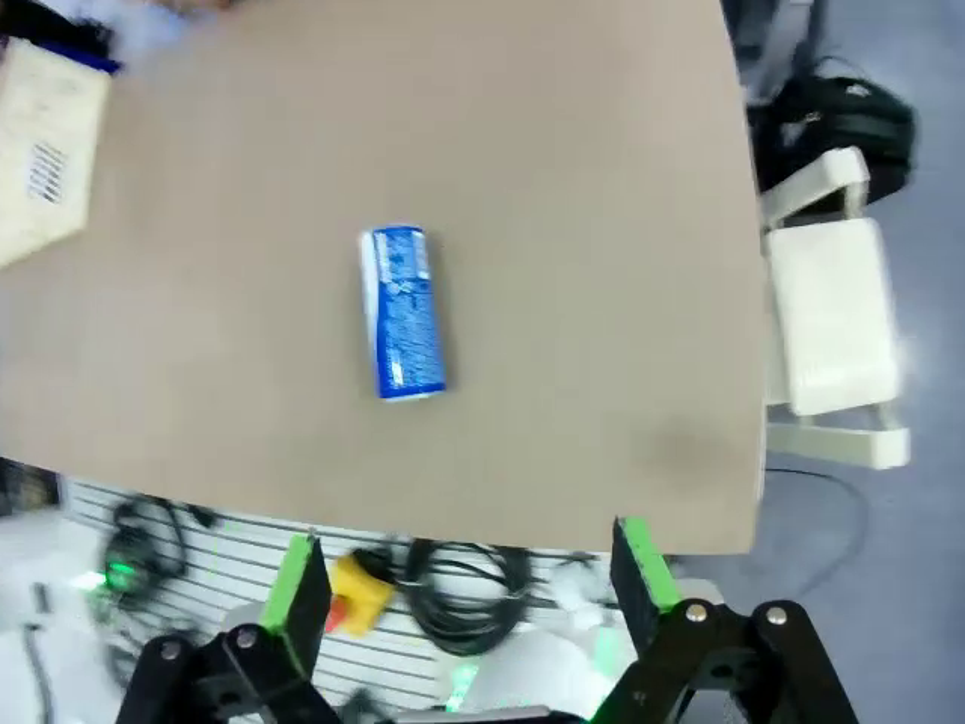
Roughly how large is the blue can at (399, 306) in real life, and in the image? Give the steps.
Real span ≈ 12.8 cm
Opposite edges: (388, 226), (412, 398)
Span in pixels = sqrt((412 - 388)^2 + (398 - 226)^2) = 174 px
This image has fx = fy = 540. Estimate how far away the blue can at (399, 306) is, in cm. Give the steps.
Distance from the camera = focal length * real span / span in pixels = 540 * 12.8 / 174 = 39.7 cm
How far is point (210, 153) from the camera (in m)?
0.514
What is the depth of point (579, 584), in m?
0.492
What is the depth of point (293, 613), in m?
0.105
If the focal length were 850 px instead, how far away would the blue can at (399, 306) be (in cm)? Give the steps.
Distance from the camera = focal length * real span / span in pixels = 850 * 12.8 / 174 = 62.5 cm
